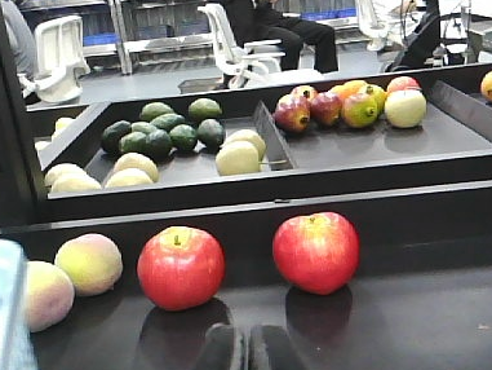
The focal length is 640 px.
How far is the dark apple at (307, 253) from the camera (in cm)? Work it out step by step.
True size ≈ 9.4 cm
Edges: (273, 253), (358, 253)
Size in the image = 358 - 273 = 85 px
Depth = focal length · true size / size in the image = 640 · 9.4 / 85 = 70.8 cm
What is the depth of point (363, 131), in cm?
135.0
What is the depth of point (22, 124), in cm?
85.7
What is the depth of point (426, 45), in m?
2.343
